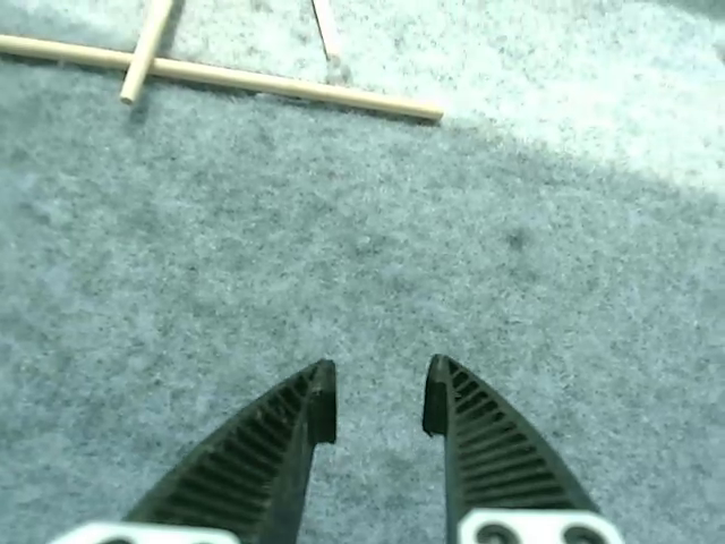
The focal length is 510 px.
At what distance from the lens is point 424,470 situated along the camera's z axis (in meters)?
0.151

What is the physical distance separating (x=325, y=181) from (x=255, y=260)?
0.118 feet

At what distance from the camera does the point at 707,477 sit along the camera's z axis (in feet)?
0.551

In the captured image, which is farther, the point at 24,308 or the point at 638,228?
the point at 638,228

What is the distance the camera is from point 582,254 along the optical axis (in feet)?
0.601

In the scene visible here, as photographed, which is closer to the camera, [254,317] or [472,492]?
[472,492]

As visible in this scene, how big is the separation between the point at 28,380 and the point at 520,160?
0.563 ft

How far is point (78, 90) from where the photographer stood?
0.535ft

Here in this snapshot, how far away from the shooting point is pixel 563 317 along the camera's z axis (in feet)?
0.572

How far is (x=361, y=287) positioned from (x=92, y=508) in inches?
3.71

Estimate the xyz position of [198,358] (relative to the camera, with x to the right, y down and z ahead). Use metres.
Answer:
(-0.051, 0.024, 0.148)

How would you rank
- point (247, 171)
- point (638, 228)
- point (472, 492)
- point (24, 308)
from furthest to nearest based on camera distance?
point (638, 228), point (247, 171), point (24, 308), point (472, 492)

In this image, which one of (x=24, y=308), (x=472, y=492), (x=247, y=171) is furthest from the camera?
(x=247, y=171)

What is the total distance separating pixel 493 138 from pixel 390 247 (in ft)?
0.198

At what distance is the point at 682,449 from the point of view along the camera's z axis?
169 mm

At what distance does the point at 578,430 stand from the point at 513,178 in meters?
0.089

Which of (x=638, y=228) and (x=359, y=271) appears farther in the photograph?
(x=638, y=228)

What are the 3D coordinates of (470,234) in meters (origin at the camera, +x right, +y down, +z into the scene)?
(0.033, -0.014, 0.177)

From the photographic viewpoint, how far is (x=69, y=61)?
16.5 cm

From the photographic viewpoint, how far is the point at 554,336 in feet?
0.565

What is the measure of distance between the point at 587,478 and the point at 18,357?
16.9 cm

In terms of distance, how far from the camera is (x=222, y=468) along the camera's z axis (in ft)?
0.291

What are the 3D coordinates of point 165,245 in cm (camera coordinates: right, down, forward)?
(-6.4, -0.9, 15.6)
